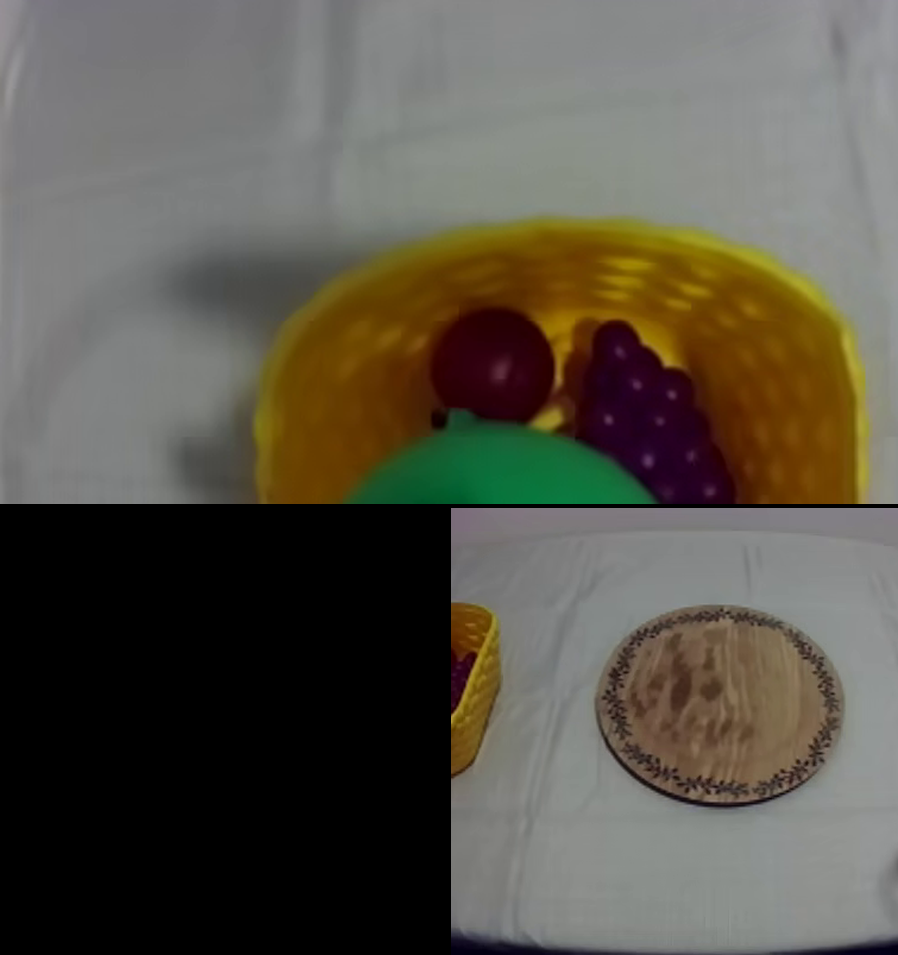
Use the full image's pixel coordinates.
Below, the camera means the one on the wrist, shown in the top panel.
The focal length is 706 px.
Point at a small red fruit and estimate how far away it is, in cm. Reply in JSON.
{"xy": [492, 362], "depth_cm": 28.3}
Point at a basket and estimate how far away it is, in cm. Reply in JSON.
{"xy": [788, 356], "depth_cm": 22.7}
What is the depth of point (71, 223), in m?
0.379
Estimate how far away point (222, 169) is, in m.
0.358
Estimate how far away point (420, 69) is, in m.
0.336
